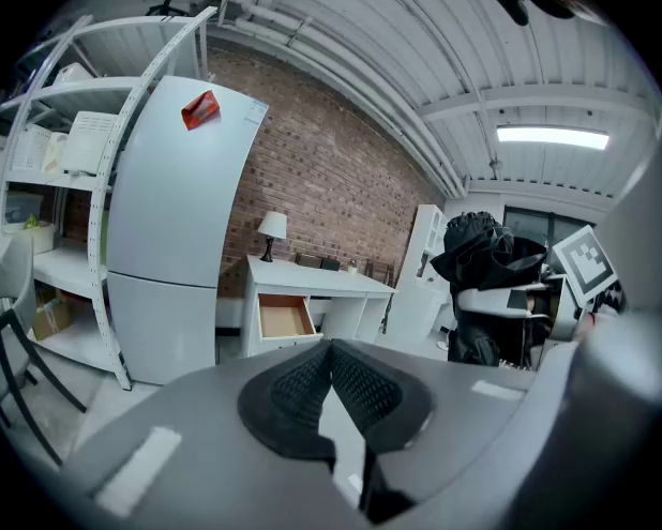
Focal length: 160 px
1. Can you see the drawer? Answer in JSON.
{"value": true}
